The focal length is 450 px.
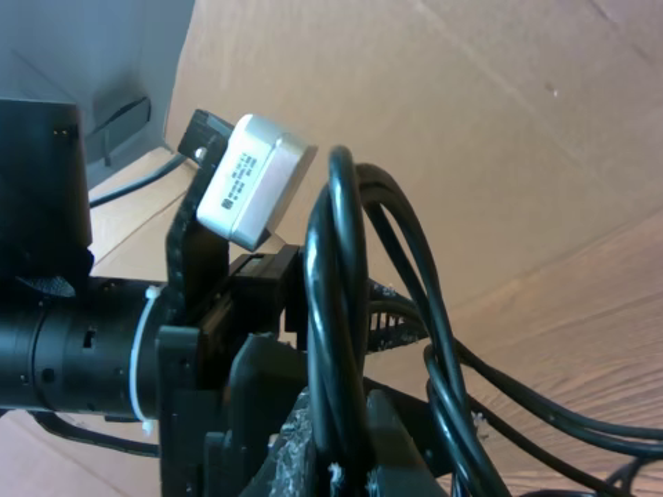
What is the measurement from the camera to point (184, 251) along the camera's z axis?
15.8 cm

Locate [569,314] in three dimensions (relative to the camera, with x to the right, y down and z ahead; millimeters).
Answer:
(333, 92, 604)

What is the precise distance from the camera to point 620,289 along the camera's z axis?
54.7 centimetres

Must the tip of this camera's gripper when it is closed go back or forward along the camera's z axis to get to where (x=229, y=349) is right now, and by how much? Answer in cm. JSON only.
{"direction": "forward", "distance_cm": 6.9}

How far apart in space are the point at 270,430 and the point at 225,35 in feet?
2.63

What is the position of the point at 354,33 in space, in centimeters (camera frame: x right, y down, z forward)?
(3.4, -31.4, 65.1)

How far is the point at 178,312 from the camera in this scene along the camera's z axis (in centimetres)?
16.4

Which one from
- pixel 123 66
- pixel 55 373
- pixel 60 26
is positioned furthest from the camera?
pixel 123 66

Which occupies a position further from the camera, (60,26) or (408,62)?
(60,26)

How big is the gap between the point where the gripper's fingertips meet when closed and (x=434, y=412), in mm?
49

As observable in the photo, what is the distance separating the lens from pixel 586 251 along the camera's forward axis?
2.180ft

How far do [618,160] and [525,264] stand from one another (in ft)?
0.83

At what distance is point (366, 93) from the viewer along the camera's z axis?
27.93 inches

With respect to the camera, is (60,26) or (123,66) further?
(123,66)

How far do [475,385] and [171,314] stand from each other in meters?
0.63

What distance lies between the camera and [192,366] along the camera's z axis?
13.9cm

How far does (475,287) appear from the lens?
88.4cm

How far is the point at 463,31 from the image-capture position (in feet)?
1.86

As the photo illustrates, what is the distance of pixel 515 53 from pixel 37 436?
0.99 m

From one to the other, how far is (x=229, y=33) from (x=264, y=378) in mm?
789

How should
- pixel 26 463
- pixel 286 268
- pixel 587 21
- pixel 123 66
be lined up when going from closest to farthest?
pixel 286 268, pixel 587 21, pixel 26 463, pixel 123 66

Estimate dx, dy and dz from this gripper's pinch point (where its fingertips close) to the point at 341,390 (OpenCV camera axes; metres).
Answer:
(-0.004, -0.012, -0.024)

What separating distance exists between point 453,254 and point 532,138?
11.65 inches

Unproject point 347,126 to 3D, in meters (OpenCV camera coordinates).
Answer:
(0.029, -0.212, 0.776)

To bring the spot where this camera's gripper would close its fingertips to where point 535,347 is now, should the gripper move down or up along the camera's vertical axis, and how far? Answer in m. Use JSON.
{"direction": "down", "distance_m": 0.107}

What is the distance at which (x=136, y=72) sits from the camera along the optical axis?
2681mm

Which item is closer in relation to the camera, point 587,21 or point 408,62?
point 587,21
